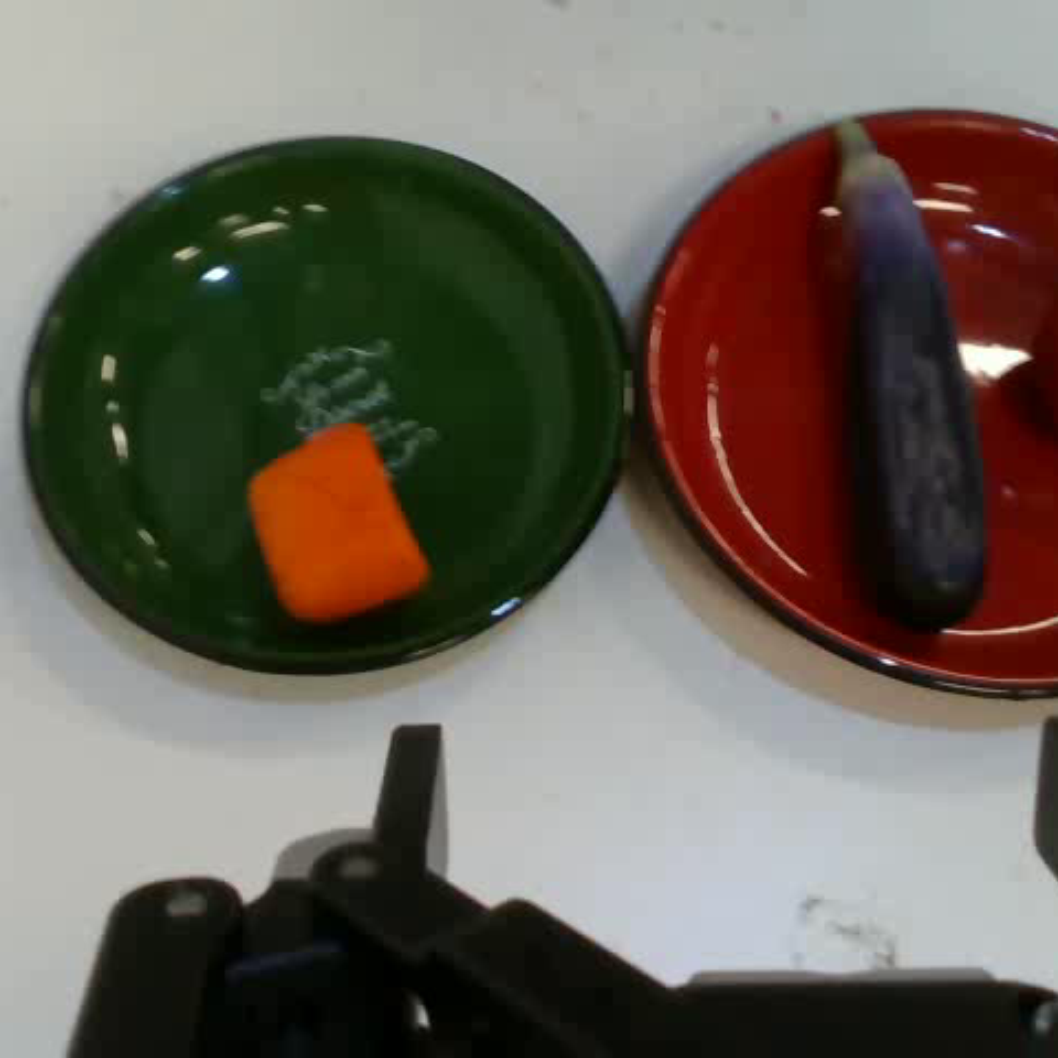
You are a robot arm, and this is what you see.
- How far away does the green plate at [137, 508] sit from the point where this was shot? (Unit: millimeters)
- Its depth is about 492 millimeters.
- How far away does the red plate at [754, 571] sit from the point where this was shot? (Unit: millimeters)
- Its depth is about 466 millimeters.
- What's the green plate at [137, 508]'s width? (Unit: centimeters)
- Something like 22.1 centimeters.
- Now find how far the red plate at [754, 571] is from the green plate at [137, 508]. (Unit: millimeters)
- Looks like 225 millimeters.
